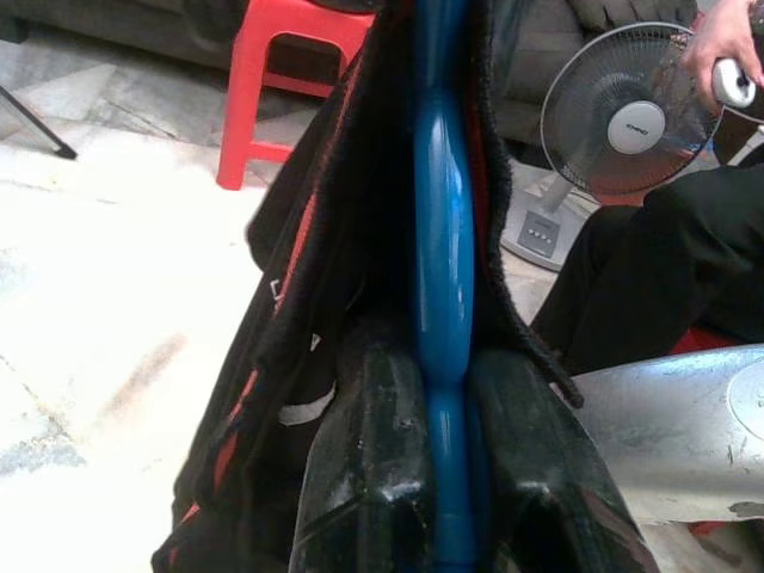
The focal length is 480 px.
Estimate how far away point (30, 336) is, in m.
0.793
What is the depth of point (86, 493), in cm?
67.6
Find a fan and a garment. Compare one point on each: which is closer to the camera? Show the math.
Fan: at (627, 122), depth ≈ 98.4 cm
Garment: at (661, 267), depth ≈ 58.5 cm
Compare the depths: 58.5 < 98.4
Answer: garment
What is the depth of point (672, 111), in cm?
95.9
